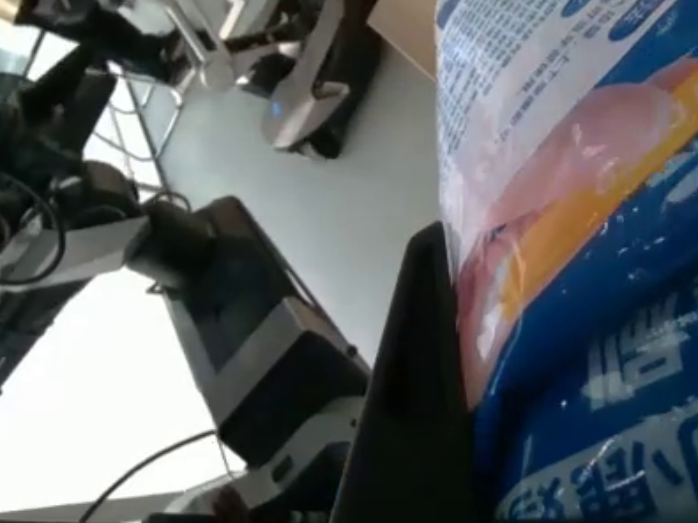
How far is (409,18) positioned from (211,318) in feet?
1.359

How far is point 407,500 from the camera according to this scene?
6.8 centimetres

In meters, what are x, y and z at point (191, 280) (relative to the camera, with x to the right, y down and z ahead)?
(-0.165, 0.020, 0.636)

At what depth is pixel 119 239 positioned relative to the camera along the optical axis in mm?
578

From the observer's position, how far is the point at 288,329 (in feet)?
1.796

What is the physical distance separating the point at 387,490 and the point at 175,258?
1.909 ft

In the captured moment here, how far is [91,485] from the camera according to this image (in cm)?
173.8

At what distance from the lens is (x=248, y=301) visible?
59.2 centimetres

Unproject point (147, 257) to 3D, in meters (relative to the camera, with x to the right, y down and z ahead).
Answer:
(-0.203, -0.005, 0.612)

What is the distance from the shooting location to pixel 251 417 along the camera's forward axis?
549 millimetres

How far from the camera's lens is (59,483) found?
1707mm

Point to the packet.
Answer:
[693, 227]

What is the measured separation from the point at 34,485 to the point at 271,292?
1.479 meters

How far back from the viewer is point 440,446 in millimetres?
73
